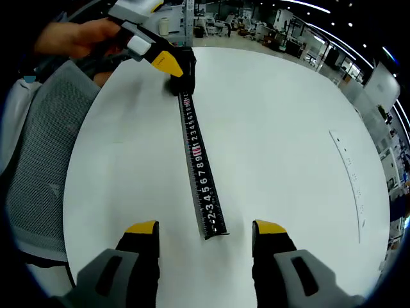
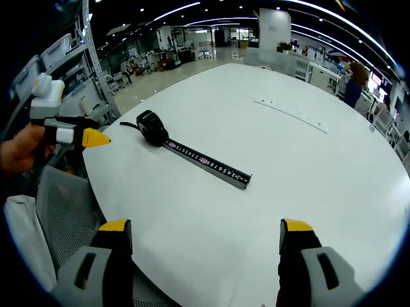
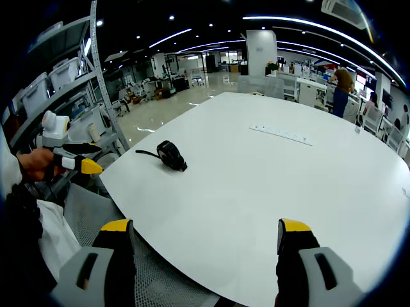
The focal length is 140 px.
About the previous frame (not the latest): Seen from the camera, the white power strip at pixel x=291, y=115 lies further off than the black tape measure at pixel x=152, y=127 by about 87 mm.
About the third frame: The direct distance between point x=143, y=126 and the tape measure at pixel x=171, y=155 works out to 2839 mm.
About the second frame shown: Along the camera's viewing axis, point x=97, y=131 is 162 mm out.
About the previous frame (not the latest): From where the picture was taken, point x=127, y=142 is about 365 mm away.
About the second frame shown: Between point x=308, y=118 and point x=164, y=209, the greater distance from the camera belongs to point x=308, y=118.
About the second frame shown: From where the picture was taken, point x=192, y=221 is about 214 mm away.
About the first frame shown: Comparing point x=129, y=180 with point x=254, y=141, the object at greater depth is point x=254, y=141.
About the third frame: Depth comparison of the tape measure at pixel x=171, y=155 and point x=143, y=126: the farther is point x=143, y=126.
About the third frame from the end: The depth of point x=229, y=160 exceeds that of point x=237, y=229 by 39 mm.
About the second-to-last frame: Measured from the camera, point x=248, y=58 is 865 mm away.
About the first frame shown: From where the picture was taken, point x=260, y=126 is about 209 mm away.
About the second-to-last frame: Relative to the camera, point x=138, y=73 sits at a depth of 3926 mm.
